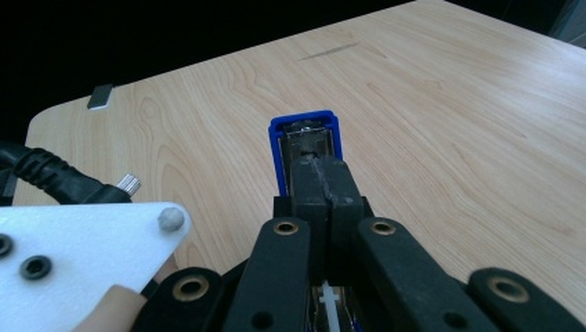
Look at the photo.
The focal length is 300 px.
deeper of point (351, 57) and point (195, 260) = point (351, 57)
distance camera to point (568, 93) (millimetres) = 286
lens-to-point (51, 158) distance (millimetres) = 76
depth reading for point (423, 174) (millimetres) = 234
